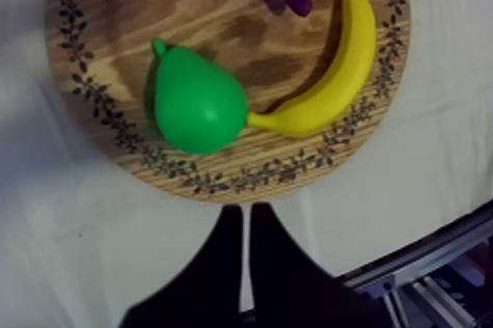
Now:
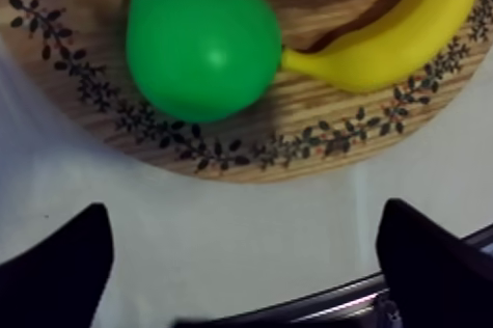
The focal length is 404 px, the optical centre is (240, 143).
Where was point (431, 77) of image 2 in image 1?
[348, 125]
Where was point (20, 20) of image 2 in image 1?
[79, 89]
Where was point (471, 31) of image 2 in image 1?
[375, 91]
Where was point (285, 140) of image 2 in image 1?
[252, 172]
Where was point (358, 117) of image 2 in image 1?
[300, 155]
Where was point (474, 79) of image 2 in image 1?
[382, 124]
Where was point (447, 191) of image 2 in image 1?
[374, 209]
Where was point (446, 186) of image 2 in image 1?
[373, 205]
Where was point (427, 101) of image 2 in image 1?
[347, 142]
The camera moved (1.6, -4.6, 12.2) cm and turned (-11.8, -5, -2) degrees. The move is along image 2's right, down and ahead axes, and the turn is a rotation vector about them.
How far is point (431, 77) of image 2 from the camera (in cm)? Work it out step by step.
Same point in image 1: (348, 125)
Lens distortion: too large to triangulate
Estimated depth ~ 23.8 cm
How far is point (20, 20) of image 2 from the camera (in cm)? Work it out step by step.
Same point in image 1: (79, 89)
Lens distortion: too large to triangulate
Estimated depth ~ 18.7 cm
